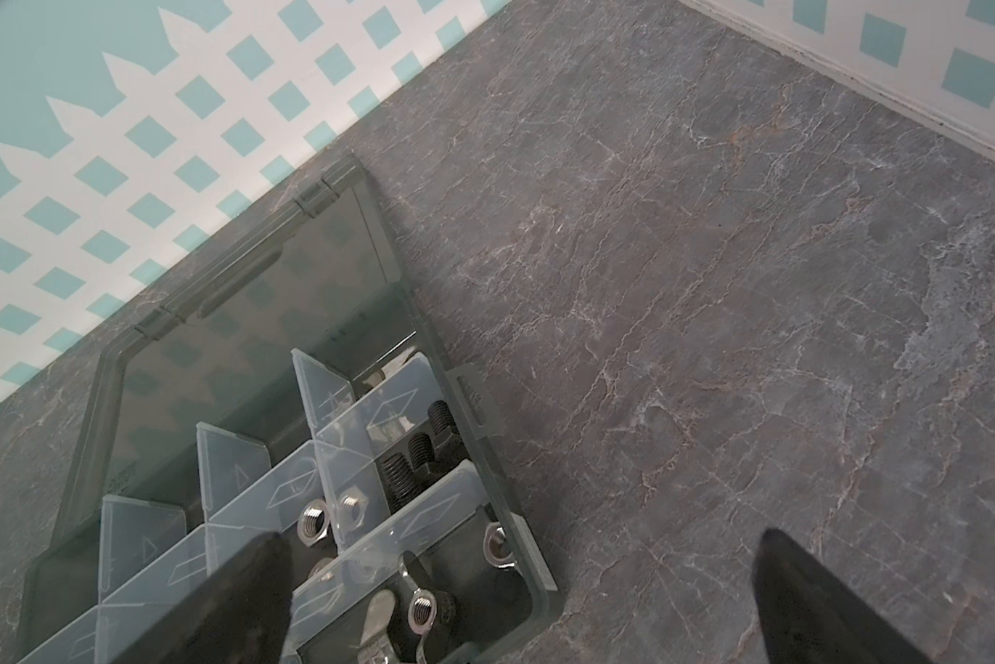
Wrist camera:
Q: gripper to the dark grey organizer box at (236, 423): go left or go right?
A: It's left for the dark grey organizer box at (236, 423).
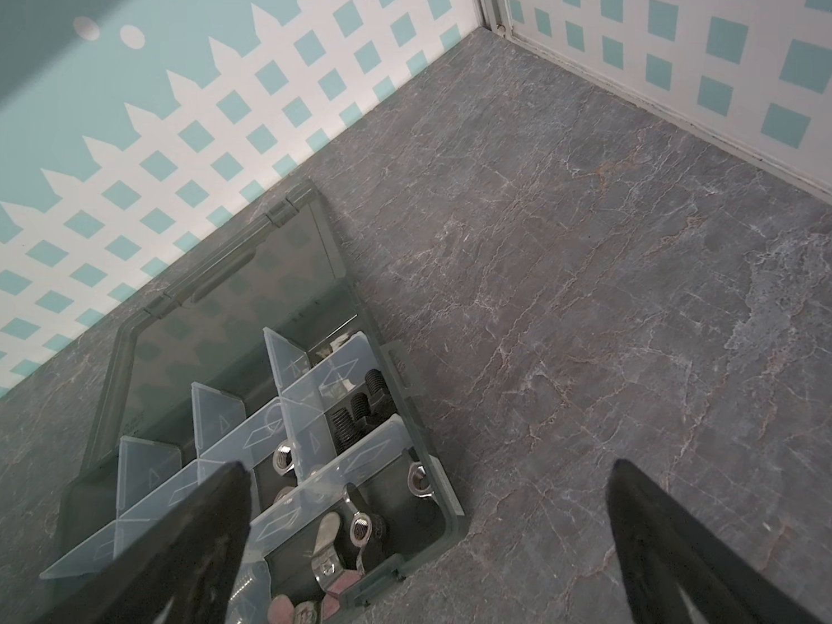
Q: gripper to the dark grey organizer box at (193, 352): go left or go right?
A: It's left for the dark grey organizer box at (193, 352).
